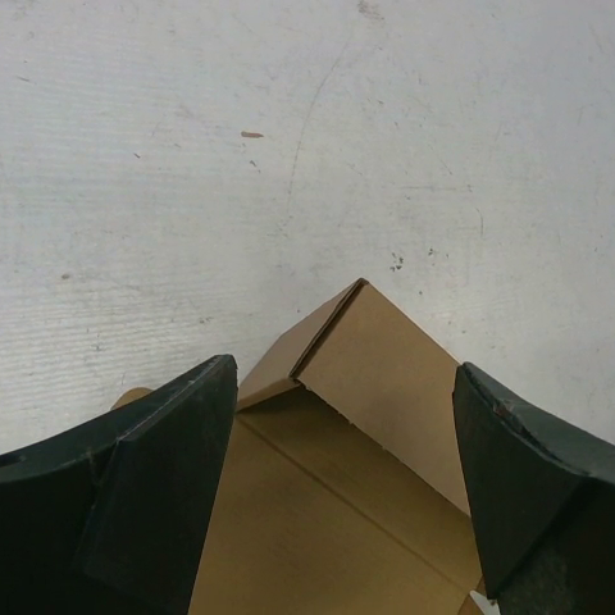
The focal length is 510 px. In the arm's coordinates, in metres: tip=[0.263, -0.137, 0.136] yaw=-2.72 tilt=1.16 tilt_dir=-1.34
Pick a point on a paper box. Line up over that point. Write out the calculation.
Paper box: at (329, 524)
Spot straight below the gripper: (319, 378)
Error right in the picture ≈ 0.041 m
Error up in the picture ≈ -0.065 m
Picture right, in the arm's axes = (cos(yaw), sin(yaw)) = (cos(-2.72), sin(-2.72)) = (-0.912, -0.409)
Picture up, in the arm's axes = (-sin(yaw), cos(yaw)) = (0.409, -0.912)
Move = error right · picture right + error up · picture up = 0.041 · (-0.912, -0.409) + (-0.065) · (0.409, -0.912) = (-0.064, 0.043) m
Goal = tip + move = (0.263, -0.137) + (-0.064, 0.043) = (0.199, -0.094) m
Length of the move = √((-0.064)² + 0.043²) = 0.077 m
Lined up to begin with (within 0.02 m)? 0.077 ≥ 0.02, so no
